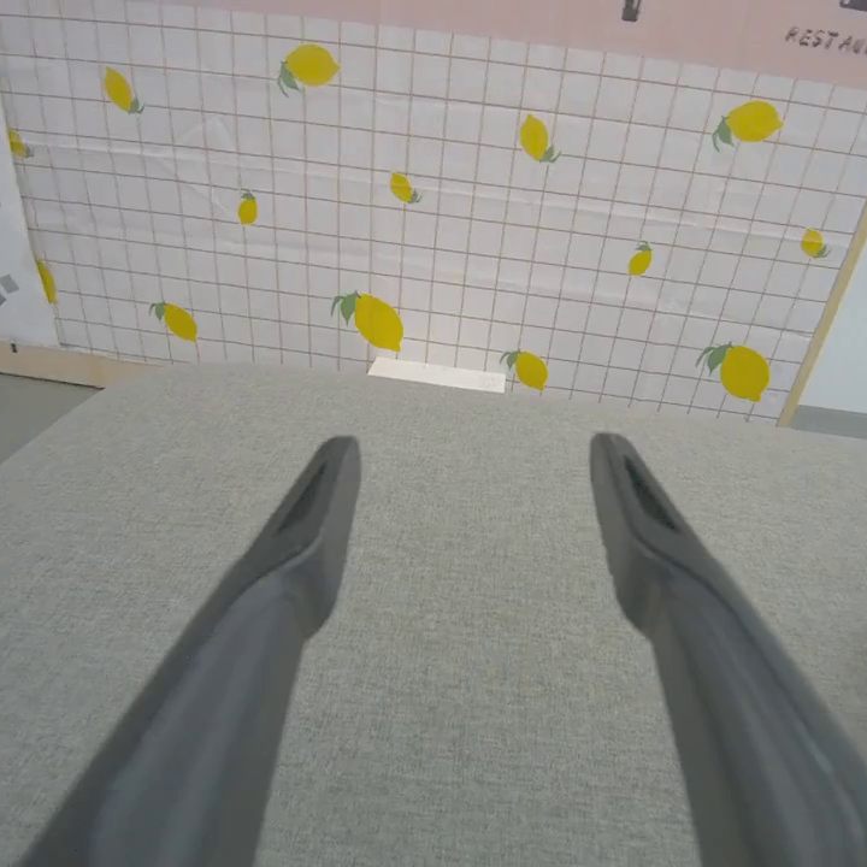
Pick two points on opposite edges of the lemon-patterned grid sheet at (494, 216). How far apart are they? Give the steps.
Real span ≈ 124.1 cm
Edges: (18, 167), (847, 253)
Span in the image = √((847 − 18)² + (253 − 167)²) = 833 px
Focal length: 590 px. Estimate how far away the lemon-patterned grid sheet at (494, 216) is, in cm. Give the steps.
Depth = focal length × real span ÷ span in the image = 590 × 124.1 ÷ 833 = 87.9 cm
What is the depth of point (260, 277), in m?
0.944
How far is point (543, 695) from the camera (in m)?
0.226
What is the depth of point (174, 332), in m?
1.010
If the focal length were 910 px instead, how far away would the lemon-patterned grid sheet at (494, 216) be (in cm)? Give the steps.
Depth = focal length × real span ÷ span in the image = 910 × 124.1 ÷ 833 = 135.6 cm
